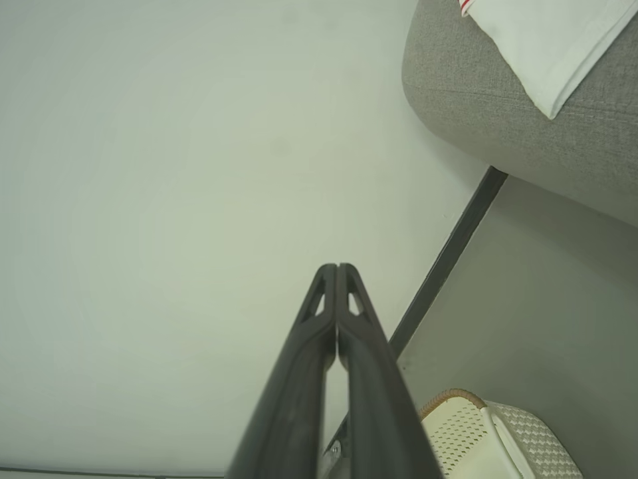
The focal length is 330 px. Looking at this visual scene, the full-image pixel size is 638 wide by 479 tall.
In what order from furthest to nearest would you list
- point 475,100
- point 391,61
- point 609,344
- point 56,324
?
point 56,324 → point 391,61 → point 609,344 → point 475,100

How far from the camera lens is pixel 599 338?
0.393 metres

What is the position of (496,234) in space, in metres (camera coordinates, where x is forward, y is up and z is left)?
(0.611, 0.011, -0.352)

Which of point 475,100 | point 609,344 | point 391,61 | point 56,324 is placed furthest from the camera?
point 56,324

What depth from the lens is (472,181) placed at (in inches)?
24.51

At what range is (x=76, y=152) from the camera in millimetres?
511

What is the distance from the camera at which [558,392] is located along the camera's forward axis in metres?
0.423

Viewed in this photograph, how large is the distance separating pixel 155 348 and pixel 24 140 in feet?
1.371

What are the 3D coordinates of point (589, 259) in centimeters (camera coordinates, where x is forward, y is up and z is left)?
(43.7, -2.7, -40.1)

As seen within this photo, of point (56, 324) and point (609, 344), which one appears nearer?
point (609, 344)

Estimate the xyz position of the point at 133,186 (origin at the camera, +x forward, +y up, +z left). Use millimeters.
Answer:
(543, 82, 289)

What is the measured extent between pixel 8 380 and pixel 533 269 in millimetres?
1027

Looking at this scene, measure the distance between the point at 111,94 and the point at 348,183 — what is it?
369mm

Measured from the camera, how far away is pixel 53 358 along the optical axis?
2.155 feet

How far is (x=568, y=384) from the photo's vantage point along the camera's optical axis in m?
0.413

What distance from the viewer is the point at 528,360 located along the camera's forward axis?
48.0 centimetres

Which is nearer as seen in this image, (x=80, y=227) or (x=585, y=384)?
(x=585, y=384)

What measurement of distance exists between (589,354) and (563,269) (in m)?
0.133

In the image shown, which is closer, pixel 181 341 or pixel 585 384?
pixel 585 384

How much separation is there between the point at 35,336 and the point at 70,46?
1.681 feet

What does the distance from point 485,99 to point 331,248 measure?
1.351 ft

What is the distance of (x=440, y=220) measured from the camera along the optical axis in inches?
25.62

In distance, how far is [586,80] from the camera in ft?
0.567
